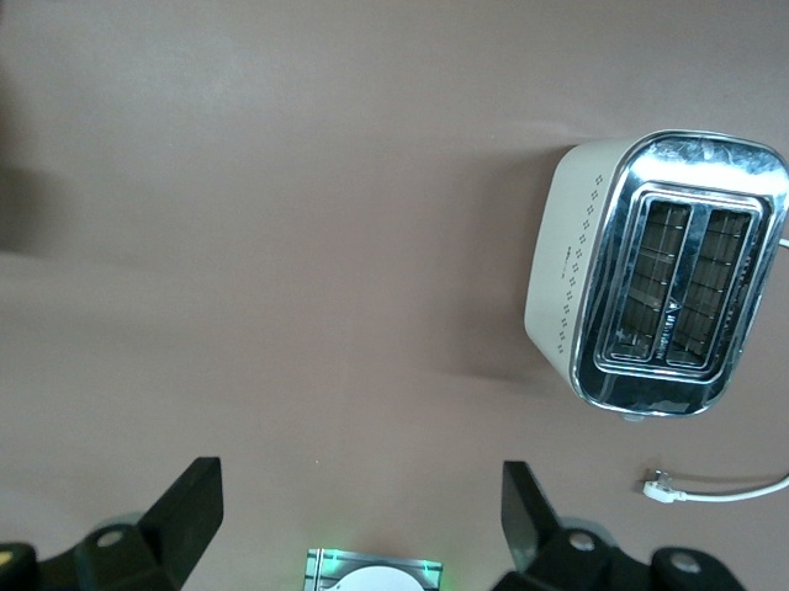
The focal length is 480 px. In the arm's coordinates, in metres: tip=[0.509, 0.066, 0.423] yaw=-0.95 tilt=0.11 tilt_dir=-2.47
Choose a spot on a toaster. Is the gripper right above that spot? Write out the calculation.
Toaster: at (661, 227)
Spot straight below the gripper: (383, 267)
Gap right in the image ≈ 0.254 m
Gap up in the image ≈ 0.057 m
Image right, in the arm's axes = (cos(yaw), sin(yaw)) = (cos(-0.95), sin(-0.95)) = (0.582, -0.813)
Image up, in the arm's axes = (-sin(yaw), cos(yaw)) = (0.813, 0.582)
Move = gap right * image right + gap up * image up = 0.254 * (0.582, -0.813) + 0.057 * (0.813, 0.582) = (0.194, -0.173) m
Goal = tip + move = (0.509, 0.066) + (0.194, -0.173) = (0.703, -0.107) m
Distance to move = sqrt(0.194^2 + (-0.173)^2) = 0.260 m
Lined up (within 0.02 m)? 0.260 >= 0.02, so no
